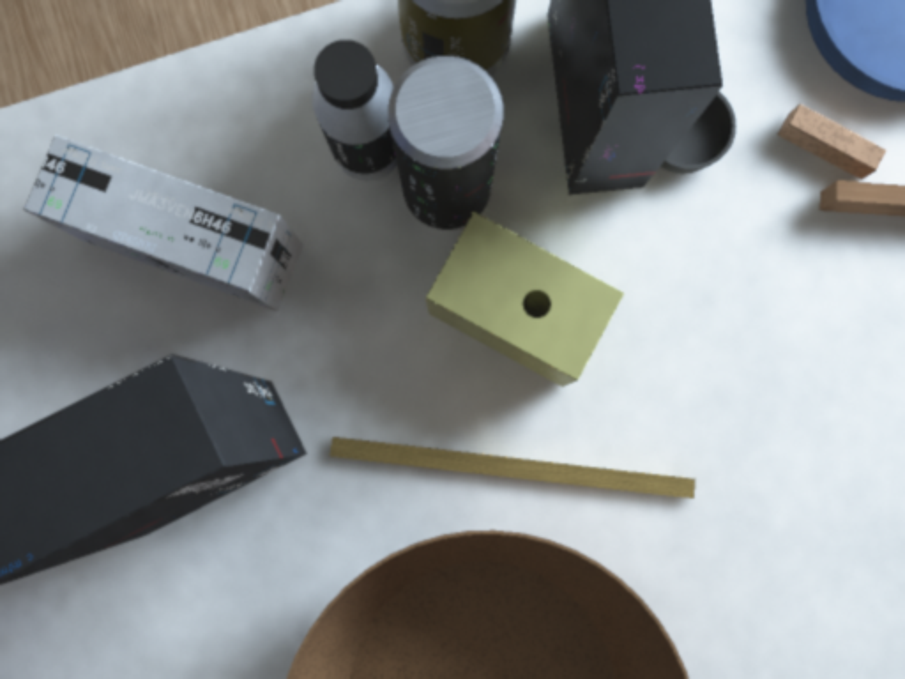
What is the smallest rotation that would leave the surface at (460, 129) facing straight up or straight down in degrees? 0 degrees
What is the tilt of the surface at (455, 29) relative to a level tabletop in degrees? 90 degrees
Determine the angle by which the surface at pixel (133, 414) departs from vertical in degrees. 90 degrees
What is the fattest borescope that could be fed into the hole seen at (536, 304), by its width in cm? 1.5 cm
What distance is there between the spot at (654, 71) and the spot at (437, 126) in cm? 9.8 cm
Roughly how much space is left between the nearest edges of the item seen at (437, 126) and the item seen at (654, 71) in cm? 4.6 cm
